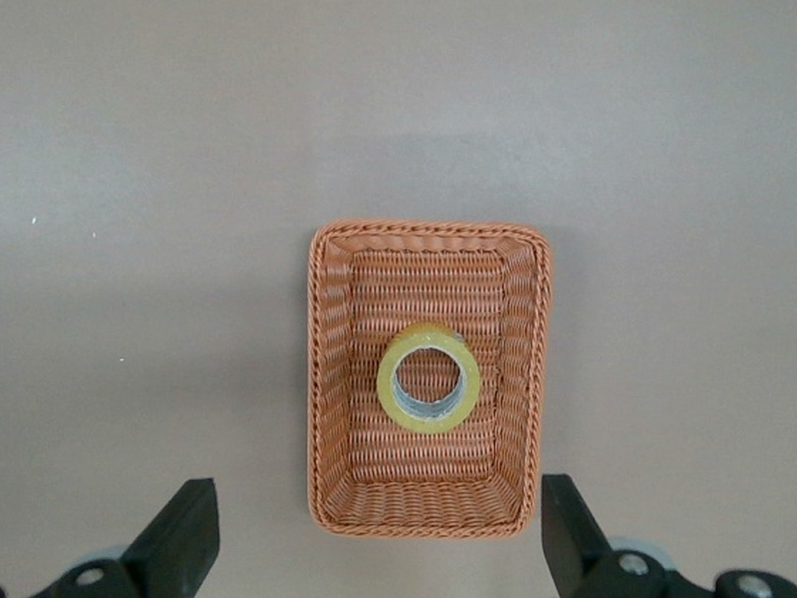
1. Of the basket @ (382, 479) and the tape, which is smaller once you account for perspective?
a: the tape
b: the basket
a
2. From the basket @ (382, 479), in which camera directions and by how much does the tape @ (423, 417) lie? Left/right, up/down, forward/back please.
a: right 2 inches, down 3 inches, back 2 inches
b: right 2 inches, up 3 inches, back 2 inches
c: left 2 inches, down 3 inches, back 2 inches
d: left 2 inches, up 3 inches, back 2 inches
b
